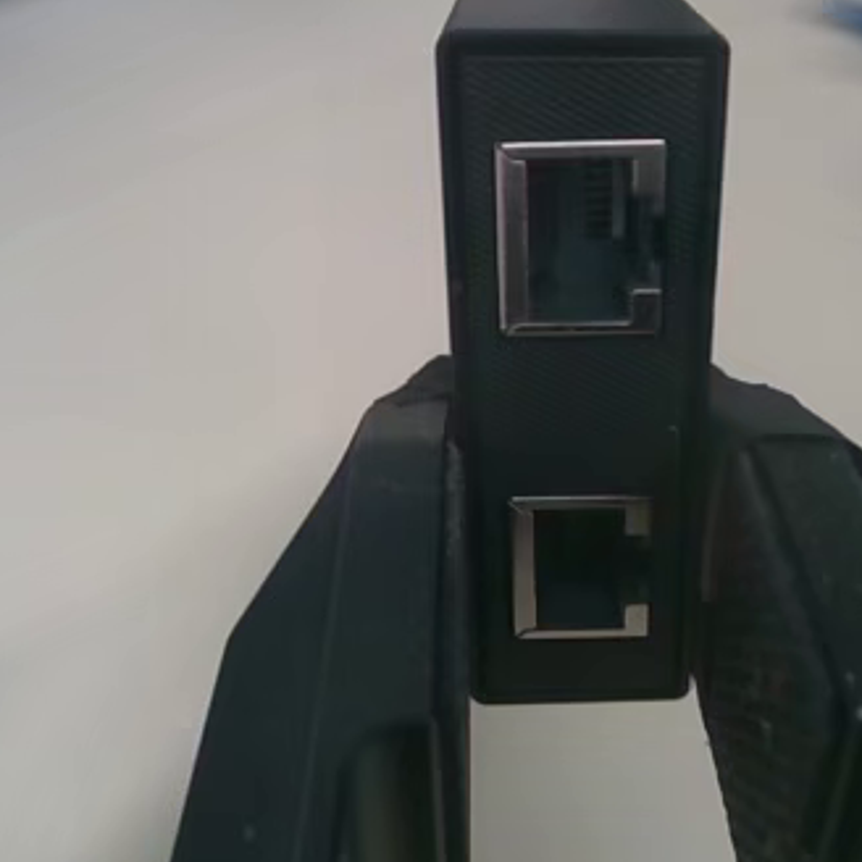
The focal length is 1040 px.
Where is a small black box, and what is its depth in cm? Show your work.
Location: (582, 77)
Opposite edges: (453, 331), (710, 331)
Size in the image = 710 − 453 = 257 px
Actual size ≈ 1.9 cm
Depth = focal length × actual size ÷ size in the image = 1040 × 1.9 ÷ 257 = 7.7 cm
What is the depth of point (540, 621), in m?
0.084
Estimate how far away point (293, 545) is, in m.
0.067
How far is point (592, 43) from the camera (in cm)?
7.2
